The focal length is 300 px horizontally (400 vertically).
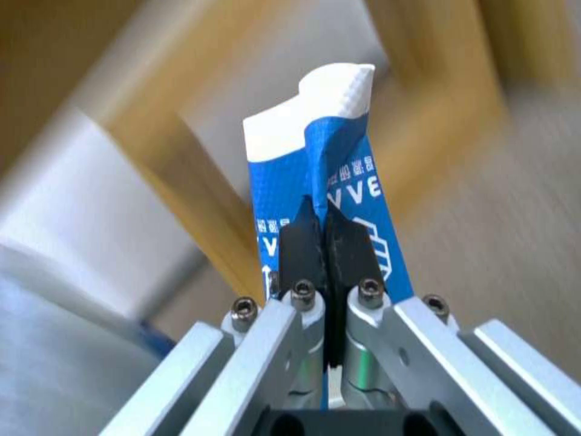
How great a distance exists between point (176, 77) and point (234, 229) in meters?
0.274

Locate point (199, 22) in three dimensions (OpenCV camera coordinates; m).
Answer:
(-0.137, -0.216, 0.428)

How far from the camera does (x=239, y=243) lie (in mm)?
631

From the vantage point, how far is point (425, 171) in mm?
582

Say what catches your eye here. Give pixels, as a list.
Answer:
- flattened blue-white cup [327,182]

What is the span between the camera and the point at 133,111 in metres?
0.438

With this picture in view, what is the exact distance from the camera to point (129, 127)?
440 millimetres

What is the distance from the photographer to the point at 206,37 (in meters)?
0.436

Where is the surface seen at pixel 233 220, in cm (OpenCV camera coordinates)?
(-13.3, 0.5, 66.7)

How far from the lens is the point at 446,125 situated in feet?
1.850

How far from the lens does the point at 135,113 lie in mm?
439

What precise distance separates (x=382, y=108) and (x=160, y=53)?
506 mm

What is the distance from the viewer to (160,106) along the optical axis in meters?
0.448
